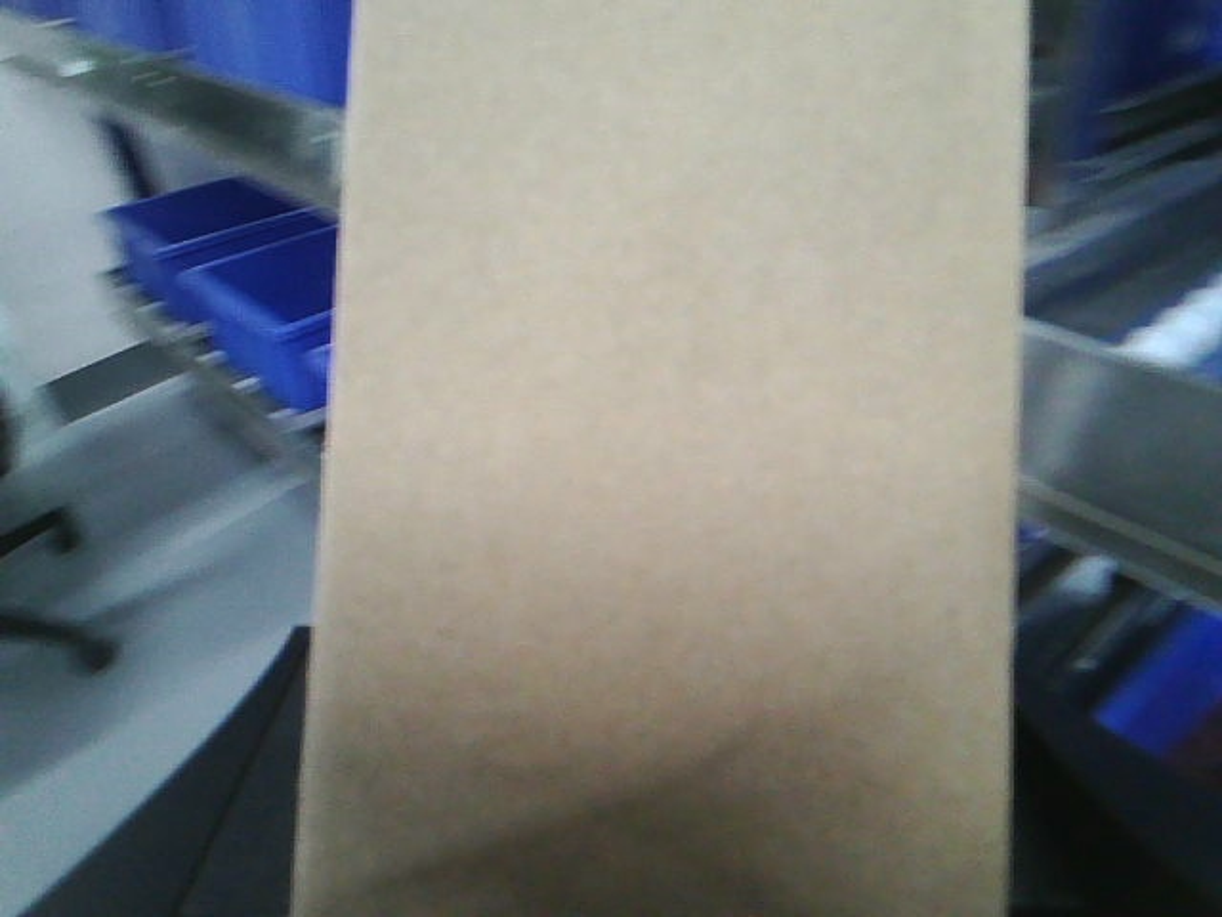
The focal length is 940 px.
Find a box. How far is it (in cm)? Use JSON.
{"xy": [659, 440], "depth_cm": 8.0}
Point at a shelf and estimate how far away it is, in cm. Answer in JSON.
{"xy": [1127, 461], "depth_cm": 43.8}
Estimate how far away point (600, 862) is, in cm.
7.7
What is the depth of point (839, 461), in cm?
8.0
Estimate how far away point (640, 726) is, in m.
0.08
